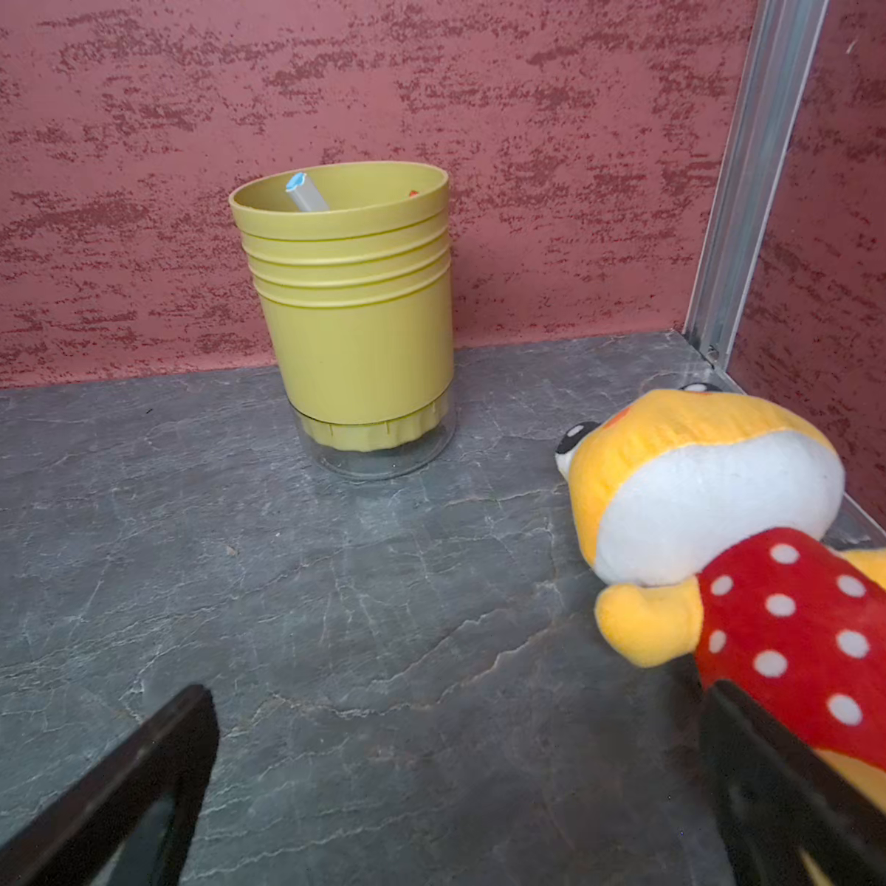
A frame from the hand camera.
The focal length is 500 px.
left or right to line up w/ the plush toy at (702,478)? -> I'm going with right.
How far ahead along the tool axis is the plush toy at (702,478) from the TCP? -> I'd say 105 mm.
